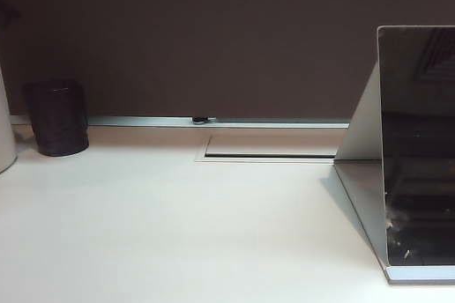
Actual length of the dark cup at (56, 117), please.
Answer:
118 millimeters.
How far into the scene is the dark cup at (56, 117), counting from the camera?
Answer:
589 millimeters.
